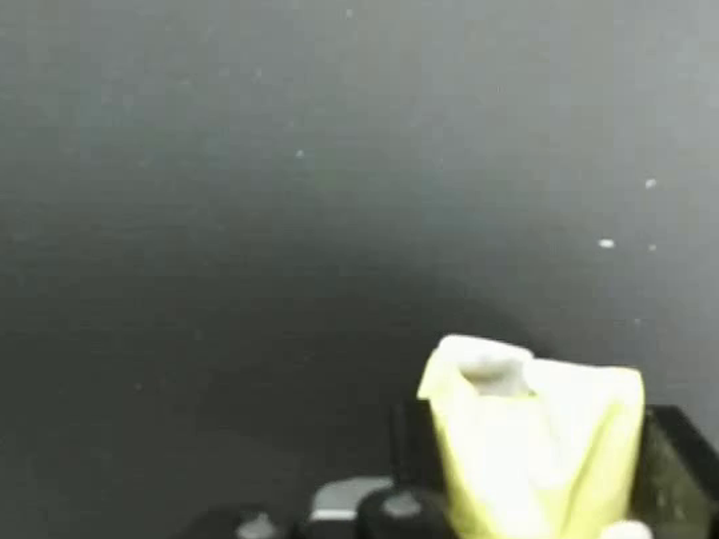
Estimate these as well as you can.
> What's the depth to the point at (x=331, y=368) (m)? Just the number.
0.19
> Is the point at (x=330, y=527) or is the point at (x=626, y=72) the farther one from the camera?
point at (x=626, y=72)
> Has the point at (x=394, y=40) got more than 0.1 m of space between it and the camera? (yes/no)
yes
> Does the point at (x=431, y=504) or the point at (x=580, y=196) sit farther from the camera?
point at (x=580, y=196)
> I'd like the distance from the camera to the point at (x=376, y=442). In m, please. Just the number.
0.19
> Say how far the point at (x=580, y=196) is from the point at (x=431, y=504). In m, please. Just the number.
0.08
